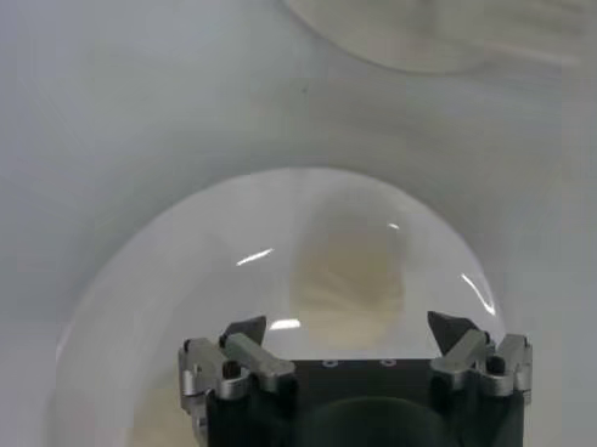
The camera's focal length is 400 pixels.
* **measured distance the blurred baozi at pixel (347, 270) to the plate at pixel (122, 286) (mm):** 145
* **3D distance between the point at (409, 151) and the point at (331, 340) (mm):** 154
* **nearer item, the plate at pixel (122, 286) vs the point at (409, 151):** plate at pixel (122, 286)
